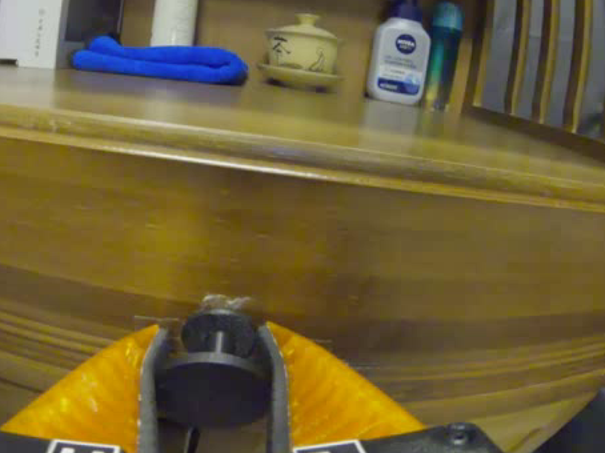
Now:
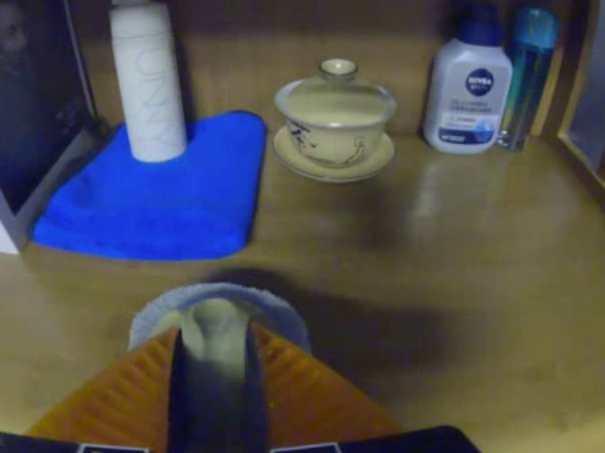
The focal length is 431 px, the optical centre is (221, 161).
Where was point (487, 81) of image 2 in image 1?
[411, 44]
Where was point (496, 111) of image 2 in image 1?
[419, 69]
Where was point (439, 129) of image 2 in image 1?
[377, 79]
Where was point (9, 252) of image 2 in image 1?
[46, 67]
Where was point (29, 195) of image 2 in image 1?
[73, 42]
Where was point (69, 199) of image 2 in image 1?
[111, 41]
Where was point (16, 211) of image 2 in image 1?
[64, 42]
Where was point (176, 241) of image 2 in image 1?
[185, 67]
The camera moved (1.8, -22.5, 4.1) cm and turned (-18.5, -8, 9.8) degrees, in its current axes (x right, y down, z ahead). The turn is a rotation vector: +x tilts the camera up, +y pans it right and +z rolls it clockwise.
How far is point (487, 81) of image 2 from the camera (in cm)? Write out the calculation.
Same point in image 1: (411, 44)
Lens distortion: too large to triangulate
Depth: about 25.9 cm
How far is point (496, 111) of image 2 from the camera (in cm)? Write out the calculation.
Same point in image 1: (419, 69)
Lens distortion: too large to triangulate
Depth: about 27.3 cm
